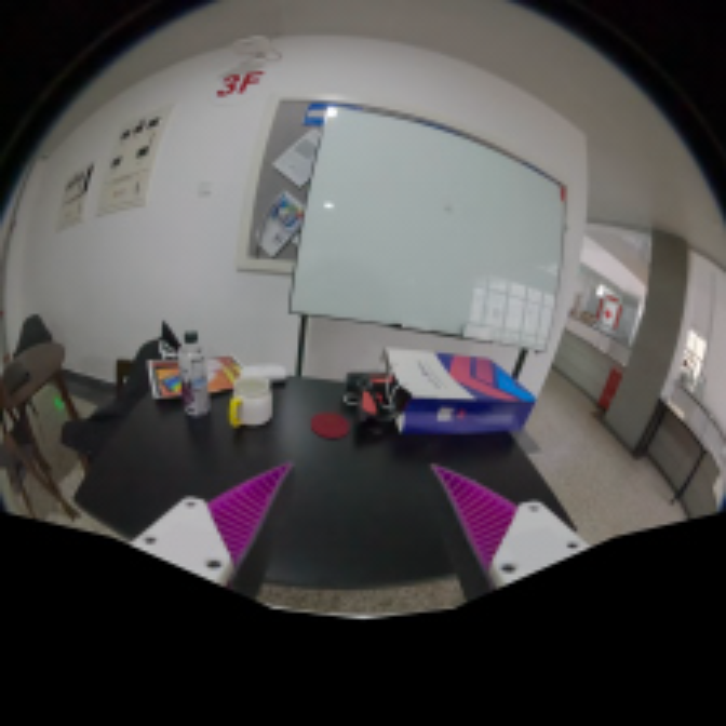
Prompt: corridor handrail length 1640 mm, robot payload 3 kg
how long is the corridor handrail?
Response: The corridor handrail is 1640 mm long.

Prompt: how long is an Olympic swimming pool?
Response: 50 metres

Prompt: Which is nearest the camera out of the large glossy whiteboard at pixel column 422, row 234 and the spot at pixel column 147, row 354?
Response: the spot at pixel column 147, row 354

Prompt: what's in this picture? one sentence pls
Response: A fisheye view from a two-fingered gripper facing a black table with a bottle, a mug, a dark red disc and a colourful box on it, with a whiteboard behind.

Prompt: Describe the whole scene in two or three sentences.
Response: Two purple ribbed gripper fingers point at a black table holding a clear bottle, a white mug with a yellow handle, a flat red disc and a blue, white and pink box. Behind it are a whiteboard on a stand and a pinboard against a white wall marked 3F. Chairs are on the left, and a walkway with a grey pillar opens up on the right.

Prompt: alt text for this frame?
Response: Gripper's view of a cluttered black table in front of a whiteboard.

